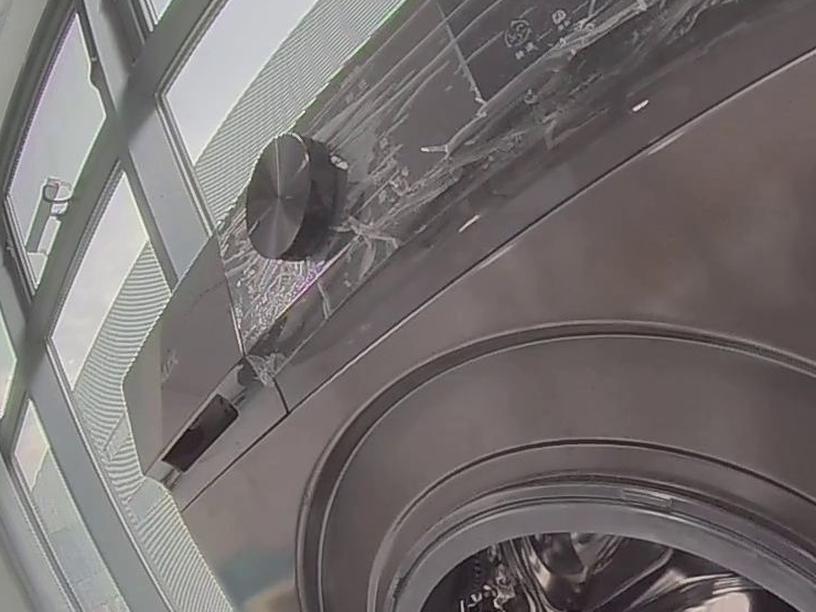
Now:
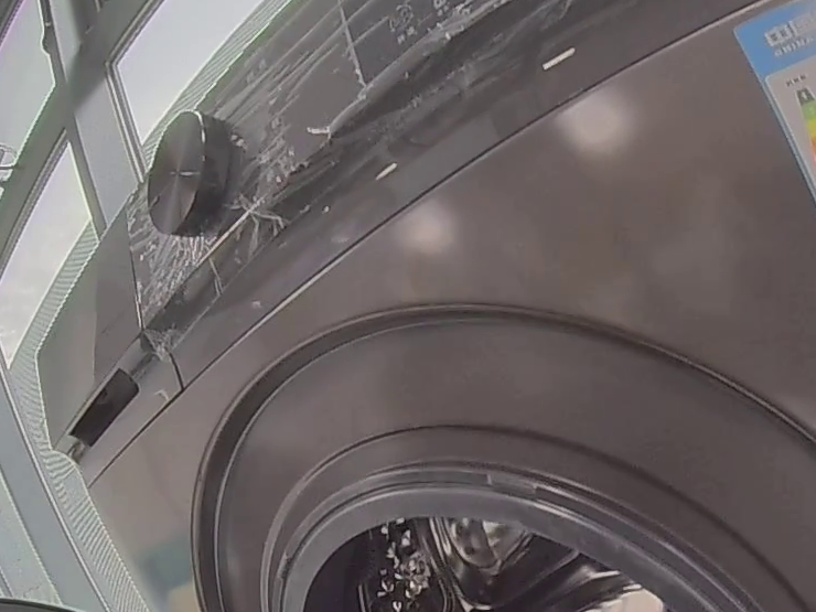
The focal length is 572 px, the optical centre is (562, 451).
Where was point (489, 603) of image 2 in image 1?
[576, 611]
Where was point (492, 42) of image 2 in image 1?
[618, 57]
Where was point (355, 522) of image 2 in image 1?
[476, 539]
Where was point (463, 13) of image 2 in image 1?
[587, 28]
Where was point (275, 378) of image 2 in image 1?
[389, 399]
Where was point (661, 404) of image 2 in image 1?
[798, 413]
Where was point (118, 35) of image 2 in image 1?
[165, 66]
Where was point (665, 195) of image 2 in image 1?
[802, 207]
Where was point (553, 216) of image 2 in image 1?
[688, 230]
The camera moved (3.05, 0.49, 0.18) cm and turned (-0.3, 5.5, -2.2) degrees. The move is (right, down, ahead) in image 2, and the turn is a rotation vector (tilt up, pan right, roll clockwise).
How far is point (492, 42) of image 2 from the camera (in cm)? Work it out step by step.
Same point in image 1: (618, 57)
Lens distortion: too large to triangulate
Estimated depth ≈ 16.5 cm
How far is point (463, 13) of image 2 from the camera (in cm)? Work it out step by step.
Same point in image 1: (587, 28)
Lens distortion: too large to triangulate
Estimated depth ≈ 16.1 cm
